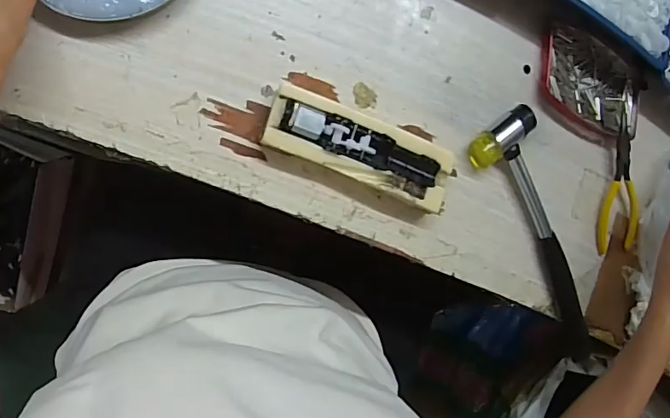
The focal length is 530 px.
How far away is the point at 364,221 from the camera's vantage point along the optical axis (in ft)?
1.289

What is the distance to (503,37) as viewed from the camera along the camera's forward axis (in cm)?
41.5

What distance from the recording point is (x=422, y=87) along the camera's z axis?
0.398m

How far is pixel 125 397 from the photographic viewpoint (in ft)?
0.707

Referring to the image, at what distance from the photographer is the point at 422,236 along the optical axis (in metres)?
0.406

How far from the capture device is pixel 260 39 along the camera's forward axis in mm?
364

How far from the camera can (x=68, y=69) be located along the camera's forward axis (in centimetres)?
33.3
